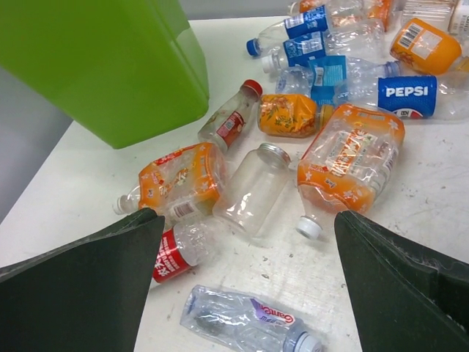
Which vertical line of a 3x3 composition grid lies farther from the tall lime-green plastic bin at pixel column 105, row 54: left or right?
=> Right
After exchanging the two side halves of this picture, would the right half contain the tall lime-green plastic bin at pixel column 105, row 54?
=> Yes
Would the centre of the photo get closer to the orange bottle at pixel column 425, row 48 if the orange bottle at pixel column 425, row 48 were nudged slightly rightward?
=> No
